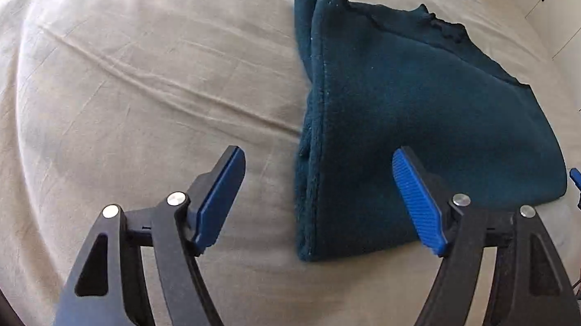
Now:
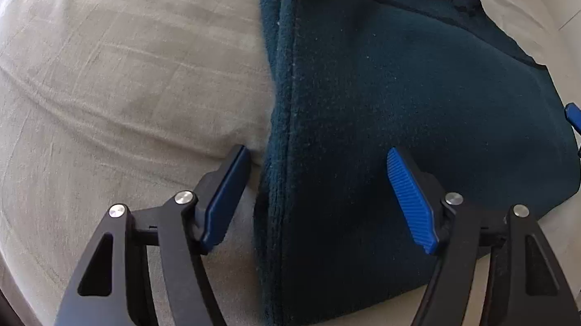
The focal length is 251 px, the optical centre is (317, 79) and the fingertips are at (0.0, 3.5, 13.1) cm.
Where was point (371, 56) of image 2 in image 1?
[376, 69]
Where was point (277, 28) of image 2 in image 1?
[310, 43]
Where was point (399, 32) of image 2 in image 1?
[397, 52]
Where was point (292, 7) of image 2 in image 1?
[319, 30]
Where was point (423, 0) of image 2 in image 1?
[416, 29]
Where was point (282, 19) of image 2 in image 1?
[313, 36]
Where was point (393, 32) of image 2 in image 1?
[392, 53]
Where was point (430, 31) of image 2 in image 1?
[419, 53]
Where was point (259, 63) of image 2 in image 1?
[297, 67]
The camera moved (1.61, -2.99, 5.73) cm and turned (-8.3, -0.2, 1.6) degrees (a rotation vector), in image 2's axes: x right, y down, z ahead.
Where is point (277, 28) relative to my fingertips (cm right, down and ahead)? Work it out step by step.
Match in image 1: (310, 43)
Lens distortion: small
With the camera's turn undone = (310, 43) rotated by (8.3, 0.2, -1.6) degrees = (309, 5)
Parallax in x = 309 - 277 = 32 px
Pixels from centre = 309 - 317 = -8 px
Depth = (focal length · move right - pixels from centre · move ahead) / parallax = (251 · 1.61 - (-8) · 5.73) / 32 = (404.11 - (-45.84)) / 32 = 449.95 / 32 = 14.1 cm
Right of the camera = (x - centre x) · depth / focal length = (277 - 317) · 14.1 / 251 = -2.2 cm
Down from the camera = (y - centre y) · depth / focal length = (28 - 79) · 14.1 / 251 = -2.9 cm
Offset = (right, down, depth) - fingertips = (-2.2, -2.9, 14.1) - (0.0, 3.5, 13.1) = (-2.2, -6.4, 1.0) cm
Would closing now pinch that exact spot? no
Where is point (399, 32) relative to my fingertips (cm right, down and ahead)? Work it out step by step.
Match in image 1: (397, 52)
Lens distortion: small
With the camera's turn undone = (397, 52) rotated by (8.3, 0.2, -1.6) degrees = (399, 12)
Parallax in y = 12 - 32 = -20 px
Pixels from centre = 12 - 79 = -67 px
Depth = (focal length · move down - pixels from centre · move ahead) / parallax = (251 · (-2.99) - (-67) · 5.73) / (-20) = (-750.49 - (-383.91)) / (-20) = -366.58 / (-20) = 18.3 cm
Right of the camera ≈ 6.3 cm
Down from the camera ≈ -3.6 cm
Offset = (right, down, depth) - fingertips = (6.3, -3.6, 18.3) - (0.0, 3.5, 13.1) = (6.3, -7.1, 5.2) cm
Would closing now pinch that exact spot? no
